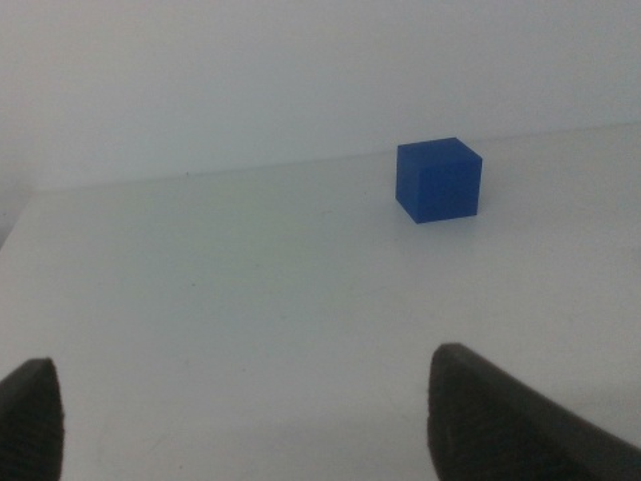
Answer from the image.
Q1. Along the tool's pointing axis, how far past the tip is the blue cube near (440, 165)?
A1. 36.8 cm.

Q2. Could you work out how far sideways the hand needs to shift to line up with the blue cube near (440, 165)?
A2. Right 16.3 cm.

